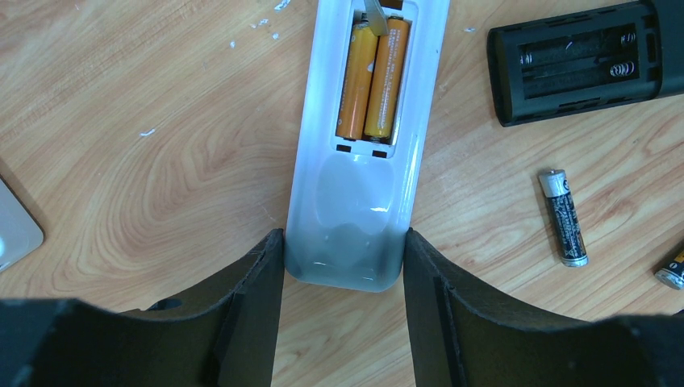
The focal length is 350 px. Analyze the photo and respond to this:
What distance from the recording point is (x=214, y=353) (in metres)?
0.065

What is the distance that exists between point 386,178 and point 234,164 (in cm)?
6.6

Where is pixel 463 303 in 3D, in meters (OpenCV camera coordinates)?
(0.025, 0.024, 0.077)

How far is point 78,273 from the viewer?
153 mm

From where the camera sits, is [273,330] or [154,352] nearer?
[154,352]

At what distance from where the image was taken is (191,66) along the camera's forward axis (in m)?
0.145

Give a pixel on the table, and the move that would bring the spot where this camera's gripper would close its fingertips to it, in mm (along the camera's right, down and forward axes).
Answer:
[161, 121], offset (-78, -50, -2)

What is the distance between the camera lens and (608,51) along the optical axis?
143 mm

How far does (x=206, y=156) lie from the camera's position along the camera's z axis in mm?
149

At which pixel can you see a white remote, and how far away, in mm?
[348, 210], 138 mm

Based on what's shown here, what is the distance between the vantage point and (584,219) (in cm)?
15.5

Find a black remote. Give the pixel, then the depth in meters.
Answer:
(572,64), 0.142 meters

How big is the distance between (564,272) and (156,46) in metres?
0.203

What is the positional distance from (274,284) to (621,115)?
0.531 ft

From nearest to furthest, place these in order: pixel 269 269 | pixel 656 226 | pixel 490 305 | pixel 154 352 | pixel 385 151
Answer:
1. pixel 154 352
2. pixel 490 305
3. pixel 269 269
4. pixel 385 151
5. pixel 656 226

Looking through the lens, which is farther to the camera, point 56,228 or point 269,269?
point 56,228

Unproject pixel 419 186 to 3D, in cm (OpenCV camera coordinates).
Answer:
(3.1, -0.4, 15.2)

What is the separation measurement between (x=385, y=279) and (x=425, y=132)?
2.41 inches

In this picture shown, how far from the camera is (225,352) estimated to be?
0.070 m

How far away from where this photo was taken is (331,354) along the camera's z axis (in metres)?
0.158
